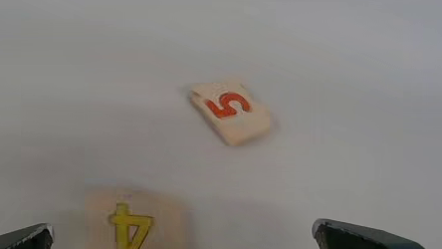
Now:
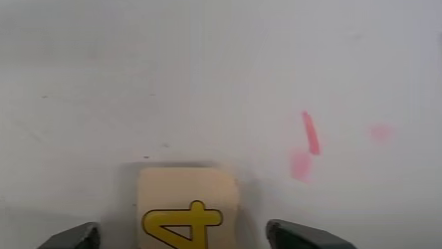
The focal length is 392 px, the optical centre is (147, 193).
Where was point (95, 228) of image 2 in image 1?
on the gripper
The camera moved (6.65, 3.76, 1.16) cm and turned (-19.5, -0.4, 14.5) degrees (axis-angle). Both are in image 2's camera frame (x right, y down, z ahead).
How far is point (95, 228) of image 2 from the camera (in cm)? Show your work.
Match in image 1: it moves with the camera, so can't triangulate
Depth ~ 9.7 cm
